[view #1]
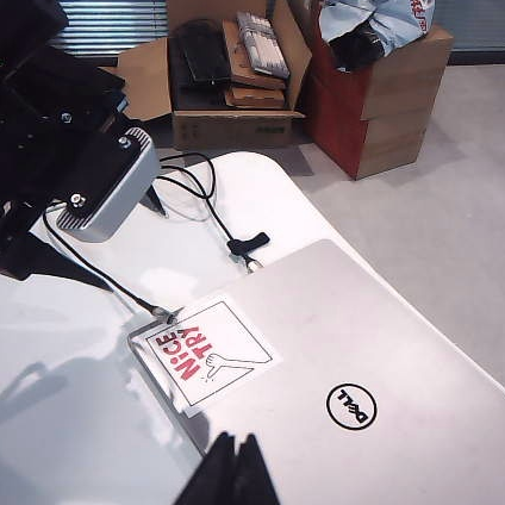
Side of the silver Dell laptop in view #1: right.
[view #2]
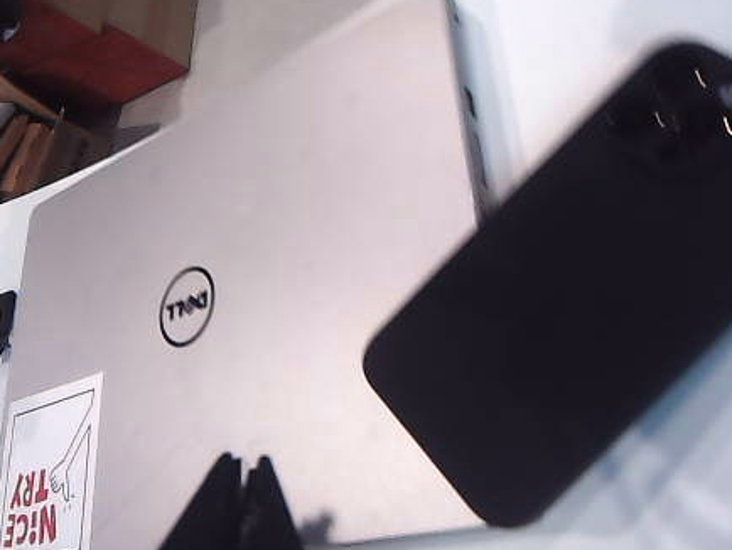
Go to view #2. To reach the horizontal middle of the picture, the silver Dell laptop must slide right.
